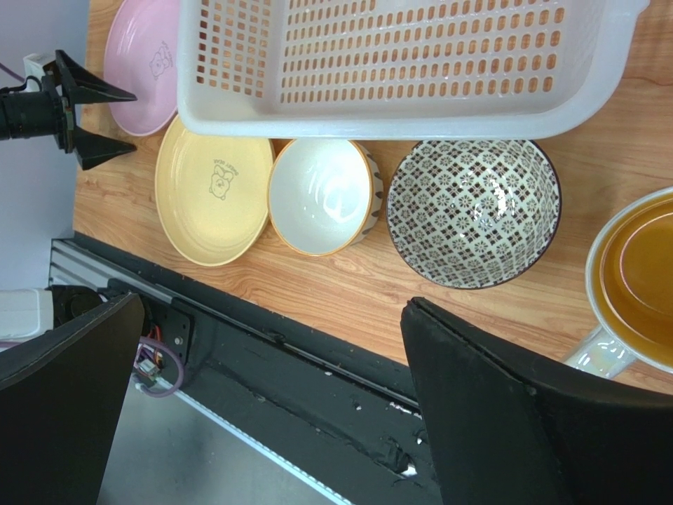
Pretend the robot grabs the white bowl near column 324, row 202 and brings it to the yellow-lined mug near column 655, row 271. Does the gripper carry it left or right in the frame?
right
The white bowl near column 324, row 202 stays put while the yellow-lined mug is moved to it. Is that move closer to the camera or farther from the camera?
farther
